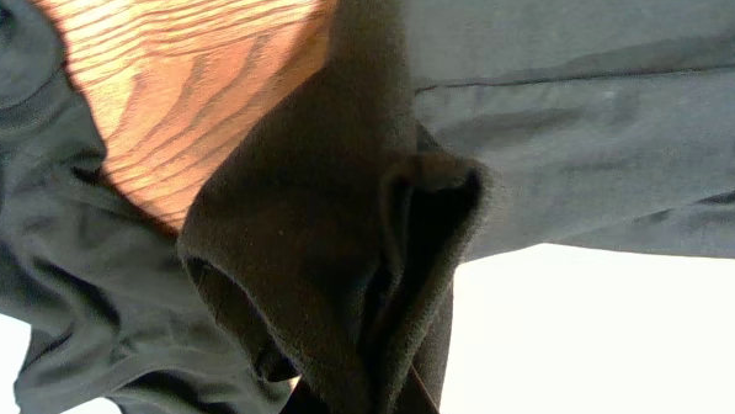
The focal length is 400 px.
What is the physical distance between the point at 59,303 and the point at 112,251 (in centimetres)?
4.4

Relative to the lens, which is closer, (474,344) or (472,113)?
(472,113)

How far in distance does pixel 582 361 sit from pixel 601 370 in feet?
0.058

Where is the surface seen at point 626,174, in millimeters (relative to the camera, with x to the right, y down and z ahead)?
(138, -17, 212)

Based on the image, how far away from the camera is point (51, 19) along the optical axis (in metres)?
0.176

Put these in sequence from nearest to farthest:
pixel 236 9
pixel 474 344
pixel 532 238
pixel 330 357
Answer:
pixel 330 357, pixel 236 9, pixel 532 238, pixel 474 344

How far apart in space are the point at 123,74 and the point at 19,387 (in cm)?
17.2

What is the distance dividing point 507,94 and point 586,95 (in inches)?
1.54

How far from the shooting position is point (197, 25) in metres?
0.181

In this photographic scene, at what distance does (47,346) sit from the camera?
212 mm

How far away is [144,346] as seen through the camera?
234 mm

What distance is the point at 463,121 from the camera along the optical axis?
200mm

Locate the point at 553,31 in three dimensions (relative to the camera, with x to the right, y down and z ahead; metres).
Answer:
(0.088, -0.083, 0.188)

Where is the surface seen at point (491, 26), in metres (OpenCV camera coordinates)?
(0.058, -0.084, 0.186)

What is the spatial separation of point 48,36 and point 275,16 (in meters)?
0.097

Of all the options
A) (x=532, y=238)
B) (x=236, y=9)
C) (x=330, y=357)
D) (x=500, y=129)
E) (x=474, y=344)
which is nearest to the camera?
(x=330, y=357)

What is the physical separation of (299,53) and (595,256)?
0.205 m

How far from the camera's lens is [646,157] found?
20.9cm

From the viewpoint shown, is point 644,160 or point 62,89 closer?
point 62,89

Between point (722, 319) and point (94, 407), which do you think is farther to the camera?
point (722, 319)

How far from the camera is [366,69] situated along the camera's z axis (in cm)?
15.9

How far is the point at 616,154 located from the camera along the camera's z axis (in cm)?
20.8

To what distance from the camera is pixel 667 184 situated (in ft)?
0.694
